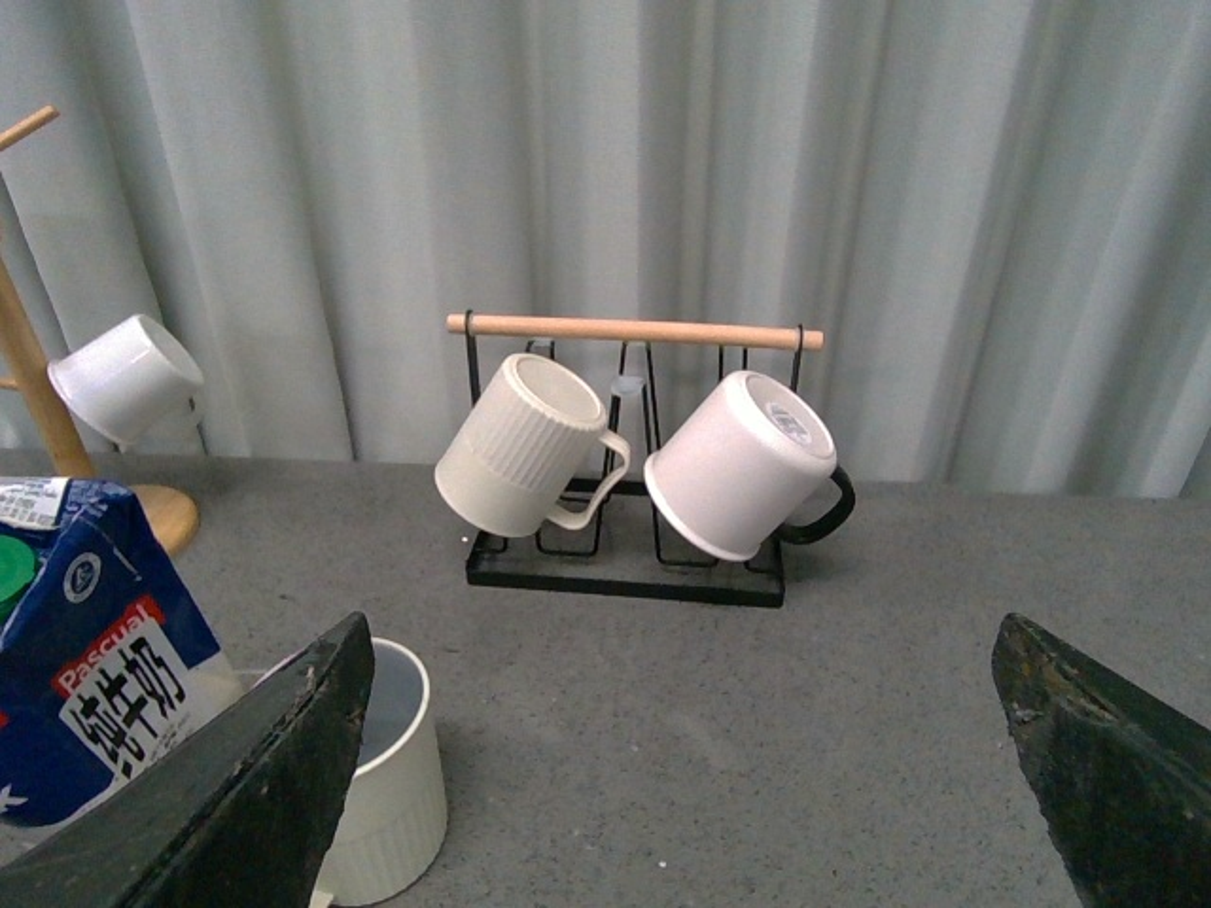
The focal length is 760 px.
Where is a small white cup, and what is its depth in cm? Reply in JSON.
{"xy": [127, 377], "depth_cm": 50.7}
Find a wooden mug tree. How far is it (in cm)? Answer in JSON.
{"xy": [171, 509], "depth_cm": 60.9}
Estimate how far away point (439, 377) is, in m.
0.65
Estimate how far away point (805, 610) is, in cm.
51.9
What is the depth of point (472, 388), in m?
0.54
